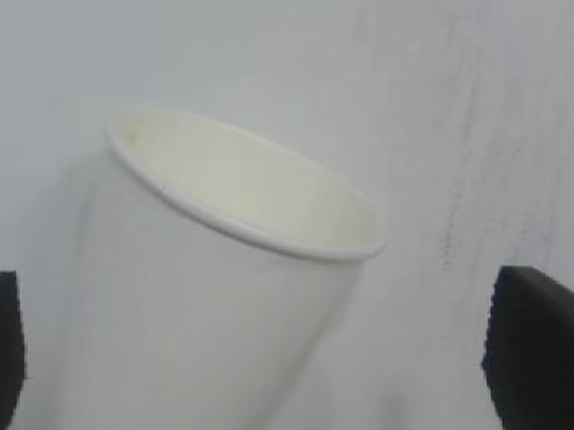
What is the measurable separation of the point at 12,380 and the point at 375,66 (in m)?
0.114

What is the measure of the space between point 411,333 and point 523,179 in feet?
0.157

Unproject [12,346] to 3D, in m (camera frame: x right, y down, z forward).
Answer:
(-0.043, 0.021, 0.119)

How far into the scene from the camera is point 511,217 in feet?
0.616

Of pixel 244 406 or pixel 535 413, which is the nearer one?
pixel 535 413

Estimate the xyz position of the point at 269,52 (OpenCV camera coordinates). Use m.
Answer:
(-0.005, -0.042, 0.188)

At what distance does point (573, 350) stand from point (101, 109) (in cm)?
13.5

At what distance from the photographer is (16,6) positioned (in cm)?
19.2

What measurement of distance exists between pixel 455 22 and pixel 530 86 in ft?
0.079

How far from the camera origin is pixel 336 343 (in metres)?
0.197

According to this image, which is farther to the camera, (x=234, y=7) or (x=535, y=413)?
(x=234, y=7)

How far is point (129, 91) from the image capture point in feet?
0.631

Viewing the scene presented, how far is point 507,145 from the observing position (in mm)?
185

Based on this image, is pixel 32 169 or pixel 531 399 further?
pixel 32 169

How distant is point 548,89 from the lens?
18.3 cm

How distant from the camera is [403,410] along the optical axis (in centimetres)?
19.7

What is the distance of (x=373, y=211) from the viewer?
18.9 cm

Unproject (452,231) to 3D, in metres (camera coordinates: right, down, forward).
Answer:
(0.042, 0.004, 0.190)

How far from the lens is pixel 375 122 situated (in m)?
0.188

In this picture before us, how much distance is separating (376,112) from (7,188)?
10.0 centimetres

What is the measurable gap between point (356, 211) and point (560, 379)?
9.0cm
